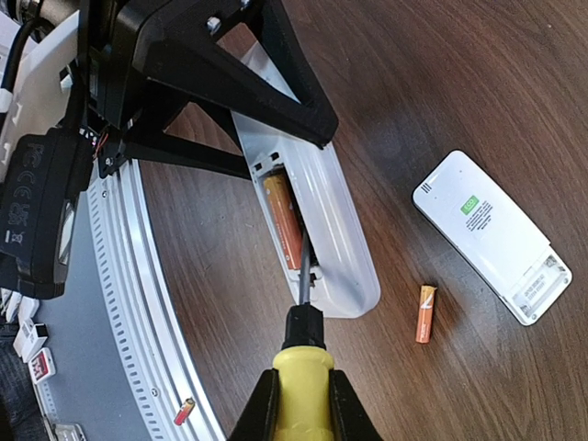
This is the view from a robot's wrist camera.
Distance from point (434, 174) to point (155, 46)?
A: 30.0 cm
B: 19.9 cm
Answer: B
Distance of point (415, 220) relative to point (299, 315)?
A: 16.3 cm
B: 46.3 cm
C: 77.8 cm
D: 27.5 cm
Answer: A
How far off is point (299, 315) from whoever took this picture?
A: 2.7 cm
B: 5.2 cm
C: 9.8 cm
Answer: C
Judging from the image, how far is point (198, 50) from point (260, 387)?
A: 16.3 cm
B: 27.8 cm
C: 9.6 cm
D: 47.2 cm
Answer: C
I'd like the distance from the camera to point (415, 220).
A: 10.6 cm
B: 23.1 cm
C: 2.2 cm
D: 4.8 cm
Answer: B
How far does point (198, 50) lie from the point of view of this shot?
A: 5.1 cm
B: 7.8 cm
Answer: B
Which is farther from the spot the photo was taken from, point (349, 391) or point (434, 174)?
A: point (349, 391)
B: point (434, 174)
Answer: B
